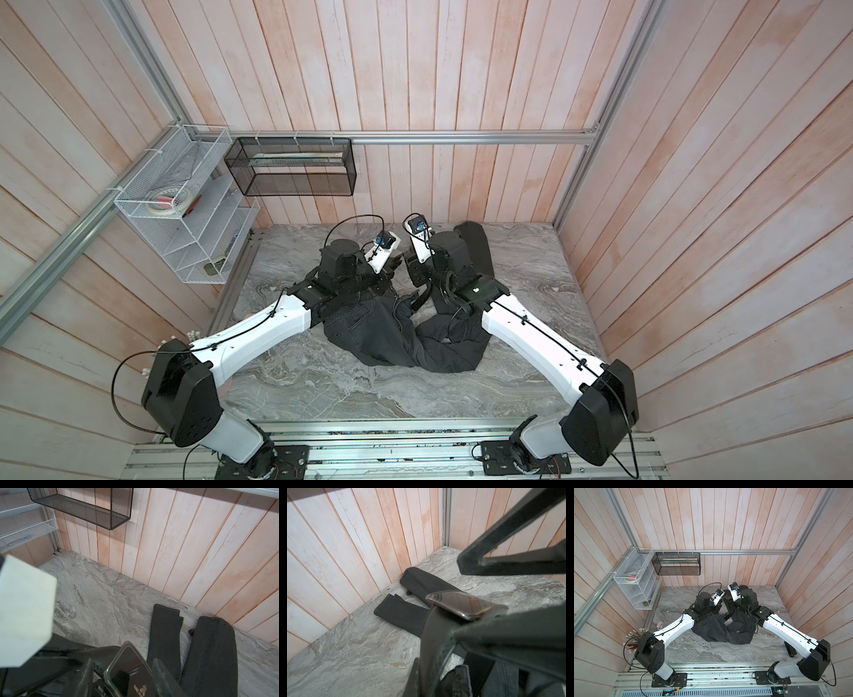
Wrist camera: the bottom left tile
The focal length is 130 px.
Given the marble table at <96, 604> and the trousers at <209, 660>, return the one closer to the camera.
the trousers
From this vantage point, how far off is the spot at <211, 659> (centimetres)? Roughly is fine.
roughly 39 centimetres
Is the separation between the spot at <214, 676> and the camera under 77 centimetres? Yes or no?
yes
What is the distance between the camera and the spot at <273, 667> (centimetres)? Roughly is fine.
roughly 44 centimetres
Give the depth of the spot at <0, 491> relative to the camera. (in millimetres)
roughly 401 millimetres
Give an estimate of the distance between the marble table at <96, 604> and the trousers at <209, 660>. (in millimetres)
roughly 408 millimetres
